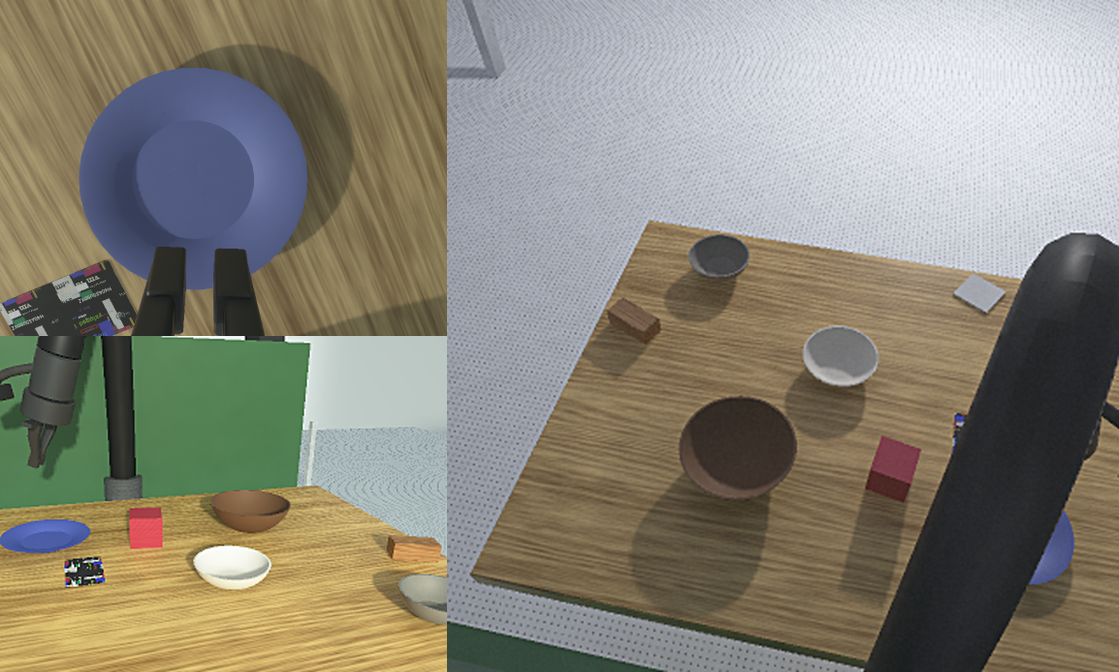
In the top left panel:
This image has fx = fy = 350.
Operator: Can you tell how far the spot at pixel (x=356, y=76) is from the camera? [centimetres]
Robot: 22.6 centimetres.
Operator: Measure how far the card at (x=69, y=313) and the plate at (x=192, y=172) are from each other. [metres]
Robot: 0.134 metres.
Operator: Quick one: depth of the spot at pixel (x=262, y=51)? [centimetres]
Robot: 21.8 centimetres.
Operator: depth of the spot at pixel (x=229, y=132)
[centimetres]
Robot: 22.3 centimetres.
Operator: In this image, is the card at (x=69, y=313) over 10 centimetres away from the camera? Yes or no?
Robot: Yes.
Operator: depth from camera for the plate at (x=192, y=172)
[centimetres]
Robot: 22.6 centimetres.
